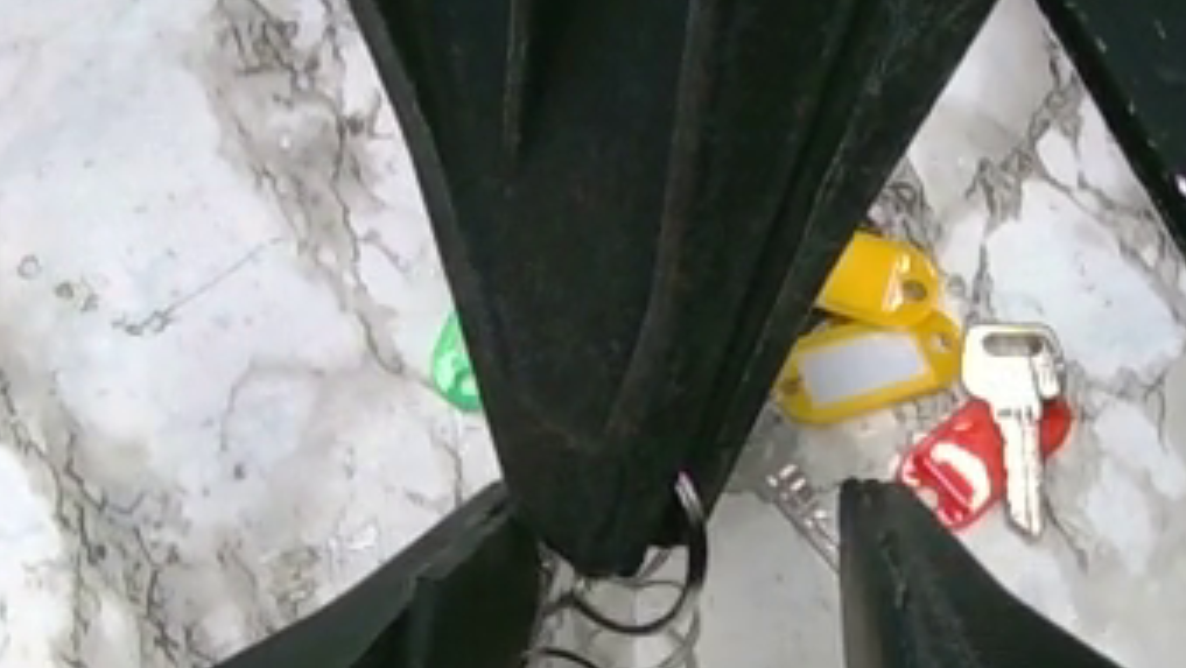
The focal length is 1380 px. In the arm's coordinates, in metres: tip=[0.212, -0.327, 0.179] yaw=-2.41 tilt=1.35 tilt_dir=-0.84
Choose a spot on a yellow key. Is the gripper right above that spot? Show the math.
Yellow key: pixel (848, 368)
Going straight down, the gripper lands at: (688, 514)
Offset right in the image ≈ 0.030 m
Offset up in the image ≈ 0.094 m
Image right, in the arm's axes = (cos(yaw), sin(yaw)) = (cos(-2.41), sin(-2.41)) = (-0.744, -0.668)
Image up, in the arm's axes = (-sin(yaw), cos(yaw)) = (0.668, -0.744)
Move = offset right * image right + offset up * image up = 0.030 * (-0.744, -0.668) + 0.094 * (0.668, -0.744) = (0.040, -0.090) m
Goal = tip + move = (0.212, -0.327) + (0.040, -0.090) = (0.252, -0.417) m
Length of the move = sqrt(0.040^2 + (-0.090)^2) = 0.098 m
Lined up (within 0.02 m)? 0.098 >= 0.02, so no
